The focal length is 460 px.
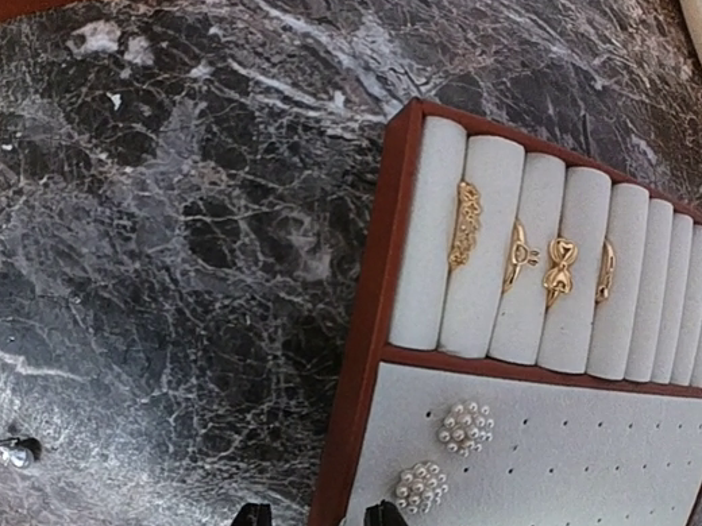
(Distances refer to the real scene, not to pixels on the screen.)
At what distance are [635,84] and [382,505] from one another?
17.4 cm

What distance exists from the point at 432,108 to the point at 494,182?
0.94 inches

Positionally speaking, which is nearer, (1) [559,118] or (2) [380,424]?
(2) [380,424]

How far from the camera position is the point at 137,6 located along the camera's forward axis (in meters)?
0.11

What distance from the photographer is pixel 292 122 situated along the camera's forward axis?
0.402ft

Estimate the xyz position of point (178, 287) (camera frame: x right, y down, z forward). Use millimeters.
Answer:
(-45, 6, 115)

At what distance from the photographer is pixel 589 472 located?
0.12 metres

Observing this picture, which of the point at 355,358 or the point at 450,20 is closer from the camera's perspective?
the point at 355,358

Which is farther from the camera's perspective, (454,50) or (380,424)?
(454,50)

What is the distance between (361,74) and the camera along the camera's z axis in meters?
0.13

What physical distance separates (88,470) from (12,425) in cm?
2.7

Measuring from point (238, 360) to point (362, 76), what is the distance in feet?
0.29

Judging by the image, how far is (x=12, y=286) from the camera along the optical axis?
0.10 meters

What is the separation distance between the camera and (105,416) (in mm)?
110

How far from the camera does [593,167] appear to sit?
0.12m

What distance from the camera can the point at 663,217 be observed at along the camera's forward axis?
123mm

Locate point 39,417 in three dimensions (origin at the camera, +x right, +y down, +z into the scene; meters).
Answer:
(-0.088, 0.043, 0.105)

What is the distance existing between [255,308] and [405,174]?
5.2cm

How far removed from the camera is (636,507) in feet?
0.40

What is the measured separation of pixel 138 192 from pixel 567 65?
147 mm

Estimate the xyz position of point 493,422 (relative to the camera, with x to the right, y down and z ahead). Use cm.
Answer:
(3.6, 4.0, 10.8)
